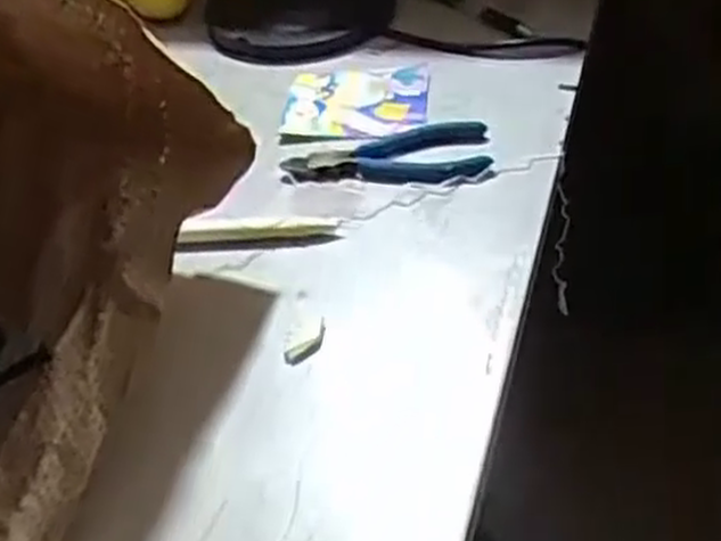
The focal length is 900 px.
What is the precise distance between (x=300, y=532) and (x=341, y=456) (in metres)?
0.040

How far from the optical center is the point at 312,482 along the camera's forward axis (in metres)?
0.415

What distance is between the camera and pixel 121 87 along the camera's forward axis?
1.627 ft

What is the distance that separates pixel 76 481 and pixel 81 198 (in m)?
0.157

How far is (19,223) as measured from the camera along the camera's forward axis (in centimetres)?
51.0

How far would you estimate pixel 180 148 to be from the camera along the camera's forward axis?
0.495 meters

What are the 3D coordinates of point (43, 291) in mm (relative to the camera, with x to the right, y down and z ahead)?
(-153, 9, 487)

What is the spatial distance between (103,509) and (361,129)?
298 mm

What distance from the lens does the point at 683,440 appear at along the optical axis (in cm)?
66.5

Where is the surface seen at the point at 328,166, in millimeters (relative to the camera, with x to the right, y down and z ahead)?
(-19, -65, 571)

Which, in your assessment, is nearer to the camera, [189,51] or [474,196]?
[474,196]

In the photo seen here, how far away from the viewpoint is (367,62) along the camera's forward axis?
0.673m

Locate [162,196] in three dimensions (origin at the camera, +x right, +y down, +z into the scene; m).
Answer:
(-0.100, -0.039, 0.492)

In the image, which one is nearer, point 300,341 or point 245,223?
point 300,341

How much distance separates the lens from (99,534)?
15.73 inches

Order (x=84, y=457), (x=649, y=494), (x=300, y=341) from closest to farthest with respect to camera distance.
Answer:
(x=84, y=457) → (x=300, y=341) → (x=649, y=494)

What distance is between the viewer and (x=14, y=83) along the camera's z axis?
1.756 ft

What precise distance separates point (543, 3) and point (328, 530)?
1.626ft

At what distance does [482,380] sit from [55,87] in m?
0.278

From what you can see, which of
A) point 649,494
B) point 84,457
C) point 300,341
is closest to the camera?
point 84,457

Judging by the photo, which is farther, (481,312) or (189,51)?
(189,51)

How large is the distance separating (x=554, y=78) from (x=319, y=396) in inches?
12.10

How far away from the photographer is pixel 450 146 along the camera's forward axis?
568mm
